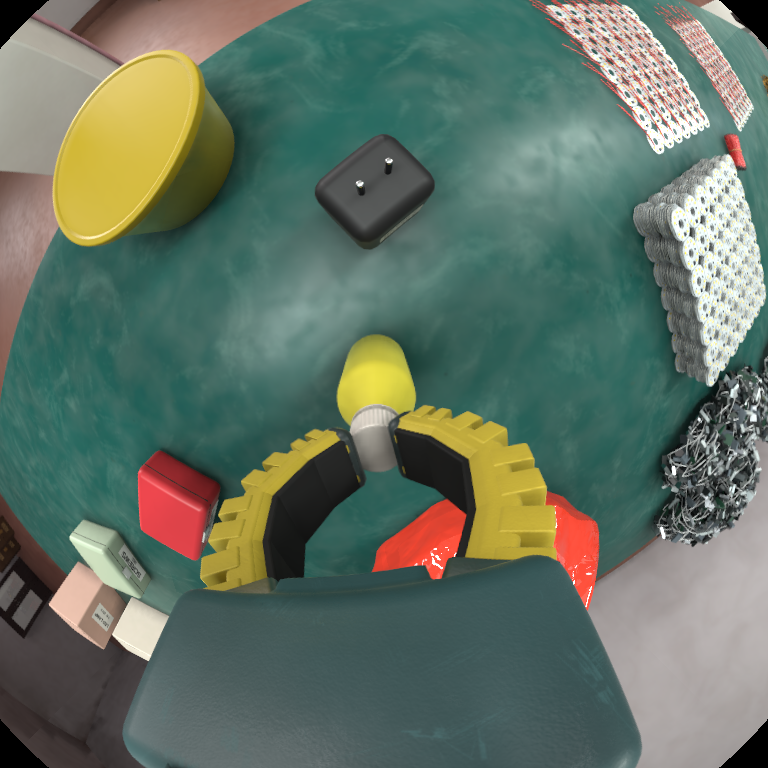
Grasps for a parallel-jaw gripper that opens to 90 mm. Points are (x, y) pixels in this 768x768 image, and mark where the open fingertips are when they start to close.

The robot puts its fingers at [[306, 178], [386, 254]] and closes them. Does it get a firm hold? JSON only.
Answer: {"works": true}

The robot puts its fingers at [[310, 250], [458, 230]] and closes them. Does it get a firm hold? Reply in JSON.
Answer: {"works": false, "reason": "slips"}

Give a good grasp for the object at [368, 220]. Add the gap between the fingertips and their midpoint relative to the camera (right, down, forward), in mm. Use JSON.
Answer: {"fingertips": [[322, 234], [426, 151]], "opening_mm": 81, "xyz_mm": [-5, -112, 152]}

